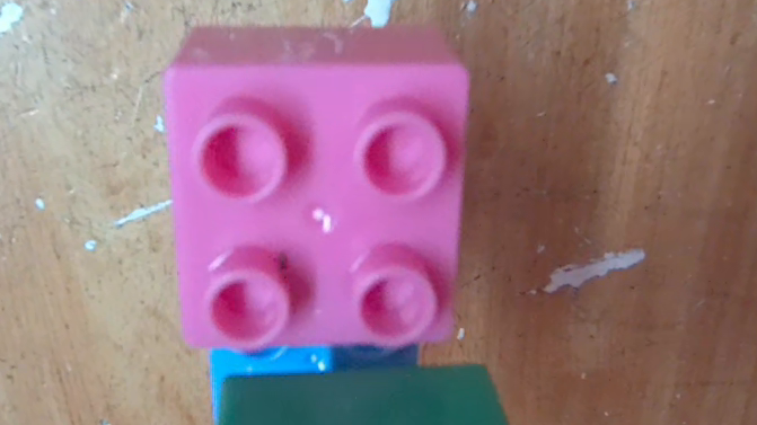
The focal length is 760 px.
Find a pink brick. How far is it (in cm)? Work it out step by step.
Pixel: (314, 184)
Edge pixels: (172, 190), (463, 190)
Apparent span = 463 - 172 = 291 px
Physical span ≈ 3.2 cm
Distance = focal length * physical span / apparent span = 760 * 3.2 / 291 = 8.4 cm
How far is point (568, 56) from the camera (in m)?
0.182
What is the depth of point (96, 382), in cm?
20.4
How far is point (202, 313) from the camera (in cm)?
8.4
